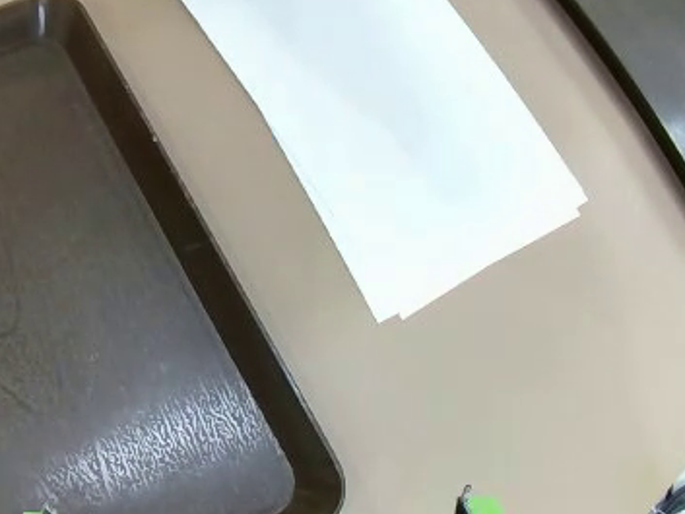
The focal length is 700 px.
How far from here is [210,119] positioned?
464mm

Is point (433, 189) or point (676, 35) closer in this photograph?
point (433, 189)

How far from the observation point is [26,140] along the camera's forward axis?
0.409 meters

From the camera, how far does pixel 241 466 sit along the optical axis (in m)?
0.391

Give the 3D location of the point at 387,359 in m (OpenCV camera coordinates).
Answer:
(0.030, 0.066, 0.451)

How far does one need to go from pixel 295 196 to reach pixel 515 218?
0.573ft

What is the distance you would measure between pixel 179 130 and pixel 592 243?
33.4cm

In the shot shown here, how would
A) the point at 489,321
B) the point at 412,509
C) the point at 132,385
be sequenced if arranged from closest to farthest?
the point at 132,385, the point at 412,509, the point at 489,321

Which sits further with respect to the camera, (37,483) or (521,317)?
(521,317)

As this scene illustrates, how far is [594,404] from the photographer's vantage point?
0.501 m

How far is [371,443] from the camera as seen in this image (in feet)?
1.409

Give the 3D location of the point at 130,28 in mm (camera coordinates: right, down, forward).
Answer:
(-147, -166, 468)

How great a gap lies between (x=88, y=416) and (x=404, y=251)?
0.236 meters

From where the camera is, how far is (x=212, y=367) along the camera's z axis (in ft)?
1.325

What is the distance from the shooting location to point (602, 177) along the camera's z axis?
22.79 inches

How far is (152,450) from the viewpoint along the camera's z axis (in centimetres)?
37.5

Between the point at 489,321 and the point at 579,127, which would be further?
the point at 579,127

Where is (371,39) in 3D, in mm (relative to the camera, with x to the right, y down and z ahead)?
(26, -171, 538)

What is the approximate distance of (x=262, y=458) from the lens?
396mm

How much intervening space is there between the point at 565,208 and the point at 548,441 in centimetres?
18.7

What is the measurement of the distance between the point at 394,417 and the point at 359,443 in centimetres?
2.9

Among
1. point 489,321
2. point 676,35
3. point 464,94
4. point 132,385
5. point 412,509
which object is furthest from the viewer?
point 676,35

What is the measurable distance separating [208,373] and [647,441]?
1.140 feet
